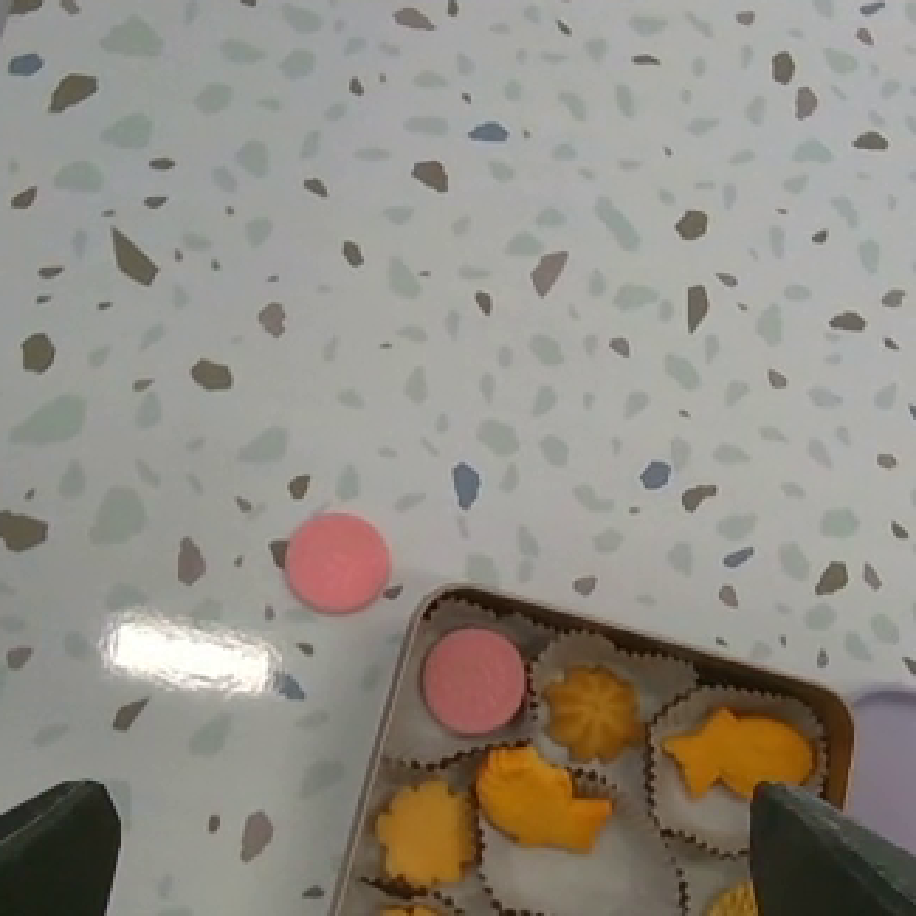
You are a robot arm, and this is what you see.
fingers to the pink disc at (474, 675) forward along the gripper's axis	20 centimeters
